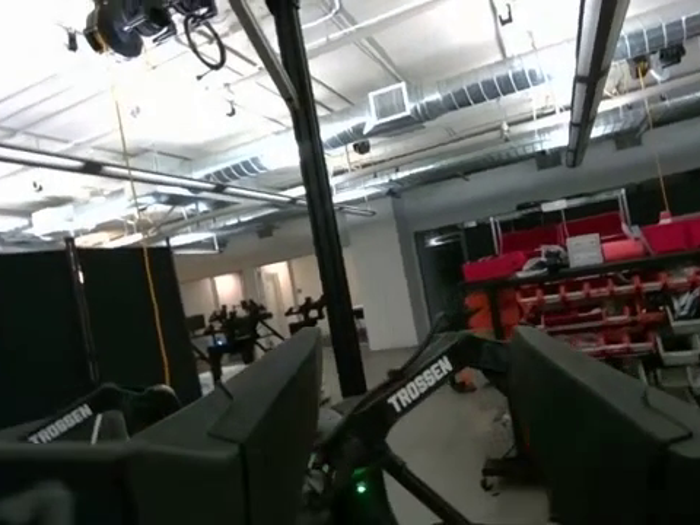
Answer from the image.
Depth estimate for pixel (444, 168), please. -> approx. 527.9 cm
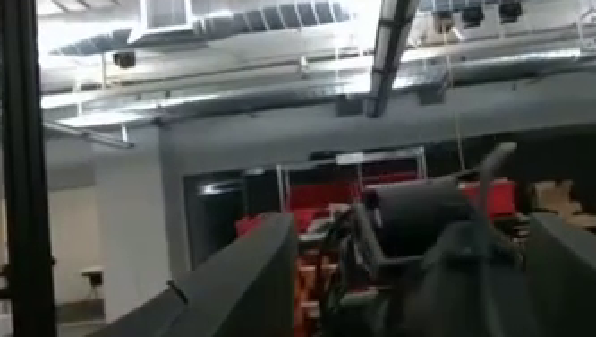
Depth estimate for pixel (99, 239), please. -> approx. 544.4 cm
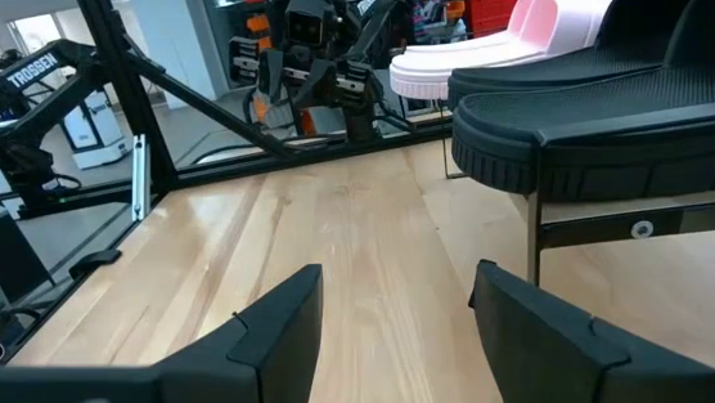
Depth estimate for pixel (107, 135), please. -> approx. 430.4 cm
